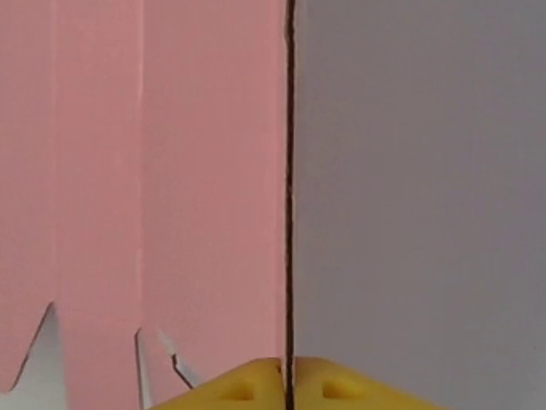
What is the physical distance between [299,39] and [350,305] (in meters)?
0.13

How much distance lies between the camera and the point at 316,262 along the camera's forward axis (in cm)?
29.2

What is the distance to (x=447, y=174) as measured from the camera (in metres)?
0.29

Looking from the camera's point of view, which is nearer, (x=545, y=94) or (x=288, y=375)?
(x=288, y=375)

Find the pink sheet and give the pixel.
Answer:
(90, 90)

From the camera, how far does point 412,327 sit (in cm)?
29.4

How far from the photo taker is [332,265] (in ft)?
0.96

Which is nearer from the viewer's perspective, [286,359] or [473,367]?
[286,359]

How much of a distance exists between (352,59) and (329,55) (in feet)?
0.04

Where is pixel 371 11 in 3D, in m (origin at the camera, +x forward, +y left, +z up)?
(0.287, -0.046, 0.091)

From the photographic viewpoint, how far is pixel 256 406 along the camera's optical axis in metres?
0.08

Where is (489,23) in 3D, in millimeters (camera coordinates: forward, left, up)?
(289, -103, 87)

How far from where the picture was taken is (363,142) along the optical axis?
290 mm

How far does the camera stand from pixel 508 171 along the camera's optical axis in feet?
0.96

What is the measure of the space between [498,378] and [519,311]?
0.03 metres

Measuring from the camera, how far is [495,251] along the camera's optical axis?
29.3 centimetres
